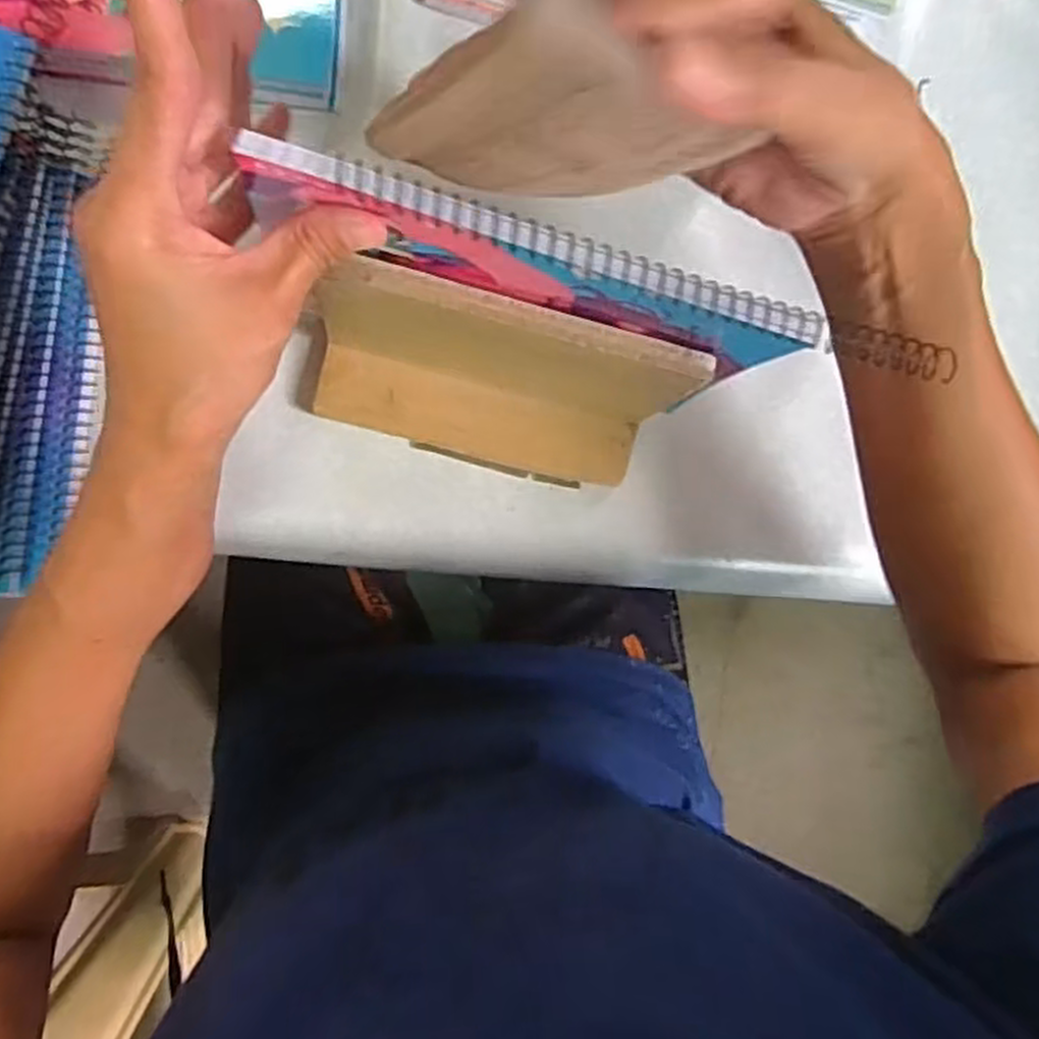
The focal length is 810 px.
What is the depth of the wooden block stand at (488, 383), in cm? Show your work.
Opposite edges: (318, 284), (695, 393)
Physical size: about 17.4 cm
Apparent size = sqrt((695 - 318)^2 + (393 - 284)^2) = 392 px
Depth = focal length * physical size / apparent size = 810 * 17.4 / 392 = 36.0 cm
